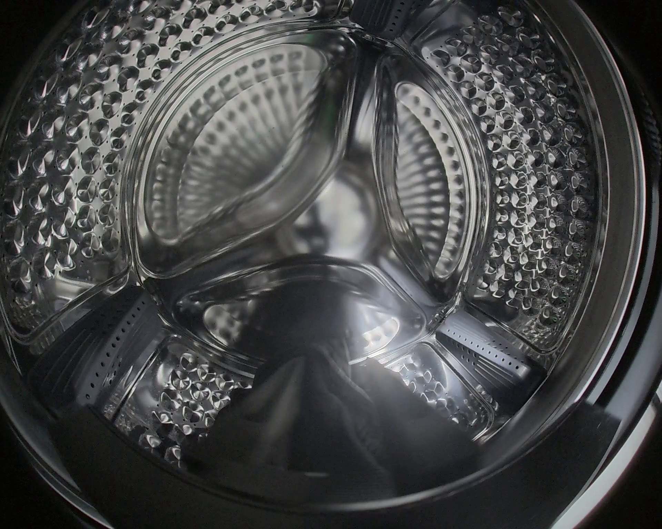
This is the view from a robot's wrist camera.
The point at [167, 294] is less than 0.08m from camera, true? Reply YES or NO.
NO.
Estimate the extra distance from the camera to the point at [418, 311] compared with the point at [198, 330]. [metres]
About 0.06m.
distance from camera to the point at [181, 272] (metres)?
0.20m from the camera.
State how much farther from the camera the point at [378, 354] is than the point at [203, 254]. [metres]
The point at [378, 354] is 0.08m farther back.
How far from the point at [167, 294] is the point at [198, 330] (metres)?
Best guess: 0.07m.
does the point at [210, 280] exceed 0.16m in distance from the camera
Reply YES or NO.
YES.
Estimate how far the point at [210, 280] lies from the point at [181, 272] in the physical scene. [metres]
0.04m or so.
